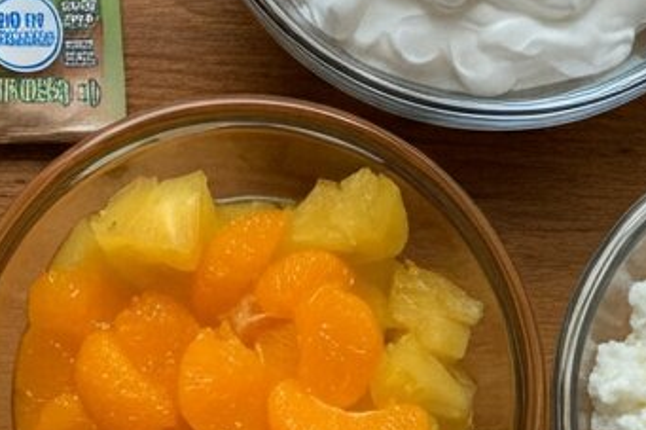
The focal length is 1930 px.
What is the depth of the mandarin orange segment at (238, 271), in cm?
40.6
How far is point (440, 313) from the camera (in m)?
0.420
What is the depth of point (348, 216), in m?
0.414
